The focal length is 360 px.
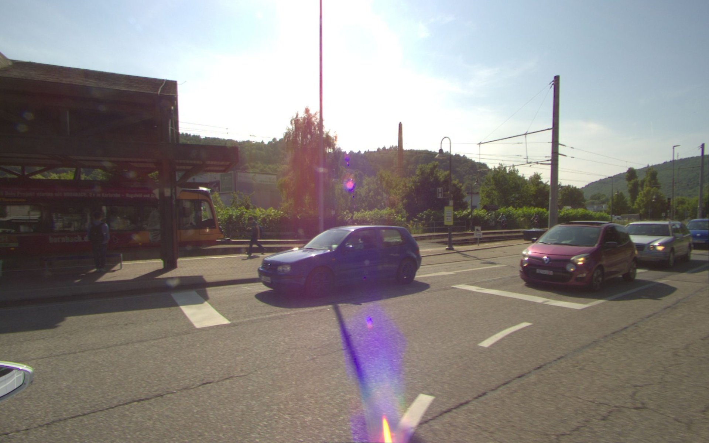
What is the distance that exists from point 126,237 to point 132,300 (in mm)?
12306

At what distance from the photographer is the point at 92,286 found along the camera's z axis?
841cm

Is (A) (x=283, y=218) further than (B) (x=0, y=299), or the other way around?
(A) (x=283, y=218)

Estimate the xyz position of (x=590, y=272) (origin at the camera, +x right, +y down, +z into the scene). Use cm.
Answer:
(497, 89, 766)

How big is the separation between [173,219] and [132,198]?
8414 mm

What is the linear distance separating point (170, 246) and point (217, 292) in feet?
14.0

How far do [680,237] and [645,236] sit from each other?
0.99 m

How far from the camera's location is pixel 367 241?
8.63m

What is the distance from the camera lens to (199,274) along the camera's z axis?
1032 centimetres

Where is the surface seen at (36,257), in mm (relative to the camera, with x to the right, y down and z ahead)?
(-12776, 1109, 14531)

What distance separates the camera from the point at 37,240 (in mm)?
16136

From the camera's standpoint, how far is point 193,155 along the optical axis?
1015 centimetres

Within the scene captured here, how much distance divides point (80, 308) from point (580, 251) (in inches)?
400

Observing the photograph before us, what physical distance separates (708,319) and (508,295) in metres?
3.01

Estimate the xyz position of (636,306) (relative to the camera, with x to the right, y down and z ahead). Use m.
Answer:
(5.10, 1.36, 6.58)

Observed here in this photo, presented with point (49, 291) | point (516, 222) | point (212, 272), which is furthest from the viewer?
point (516, 222)

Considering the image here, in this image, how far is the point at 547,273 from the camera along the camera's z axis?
26.4 ft

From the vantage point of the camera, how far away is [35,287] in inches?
331

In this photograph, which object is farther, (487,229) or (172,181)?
(487,229)

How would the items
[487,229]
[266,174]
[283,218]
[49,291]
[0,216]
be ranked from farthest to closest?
[266,174] → [487,229] → [283,218] → [0,216] → [49,291]

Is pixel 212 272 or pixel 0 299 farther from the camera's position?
pixel 212 272

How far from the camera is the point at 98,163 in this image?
11096 mm

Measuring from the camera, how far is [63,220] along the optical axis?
60.0 feet
